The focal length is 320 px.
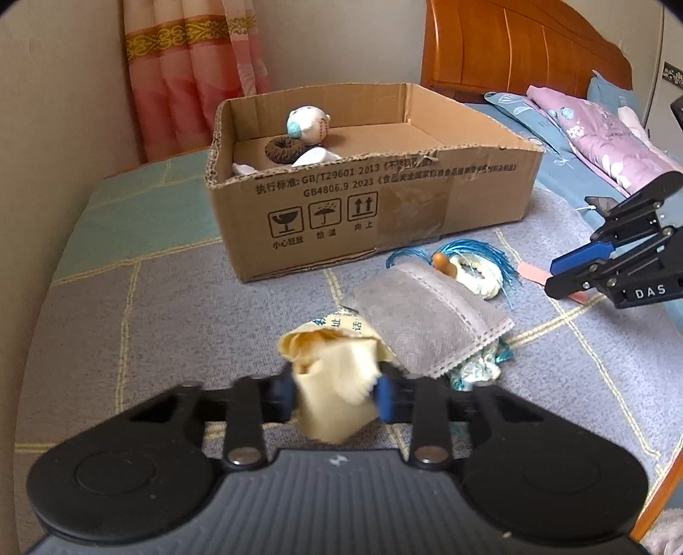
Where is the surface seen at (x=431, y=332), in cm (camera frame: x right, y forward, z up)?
(4.6, 15.1, -2.2)

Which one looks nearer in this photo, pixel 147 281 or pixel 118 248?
pixel 147 281

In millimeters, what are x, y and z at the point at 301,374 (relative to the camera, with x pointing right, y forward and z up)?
(-14, 117, -33)

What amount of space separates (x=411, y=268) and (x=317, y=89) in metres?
0.290

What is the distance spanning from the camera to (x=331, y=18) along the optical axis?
0.806 meters

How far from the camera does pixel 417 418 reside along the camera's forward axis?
2.95 inches

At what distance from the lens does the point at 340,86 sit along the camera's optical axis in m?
0.347

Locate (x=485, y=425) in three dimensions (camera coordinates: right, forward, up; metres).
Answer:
(0.038, 0.071, -0.036)

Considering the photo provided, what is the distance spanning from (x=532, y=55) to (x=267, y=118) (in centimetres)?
130.1

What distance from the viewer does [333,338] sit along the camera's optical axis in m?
0.130

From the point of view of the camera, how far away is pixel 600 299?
7.82 inches

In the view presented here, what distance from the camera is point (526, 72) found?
3.023ft

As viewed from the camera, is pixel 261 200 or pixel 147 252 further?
pixel 147 252

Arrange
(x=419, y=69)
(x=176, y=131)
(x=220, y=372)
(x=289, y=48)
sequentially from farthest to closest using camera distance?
(x=419, y=69) → (x=289, y=48) → (x=176, y=131) → (x=220, y=372)

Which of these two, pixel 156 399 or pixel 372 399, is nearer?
pixel 156 399

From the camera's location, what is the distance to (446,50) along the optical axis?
82.3 centimetres

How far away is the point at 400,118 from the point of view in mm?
399

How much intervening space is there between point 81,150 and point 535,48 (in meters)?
1.554

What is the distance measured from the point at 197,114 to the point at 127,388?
641mm

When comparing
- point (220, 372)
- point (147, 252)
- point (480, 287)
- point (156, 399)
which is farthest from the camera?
point (147, 252)

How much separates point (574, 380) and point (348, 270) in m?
0.172

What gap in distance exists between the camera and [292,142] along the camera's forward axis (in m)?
0.311

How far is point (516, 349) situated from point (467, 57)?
115.4 cm
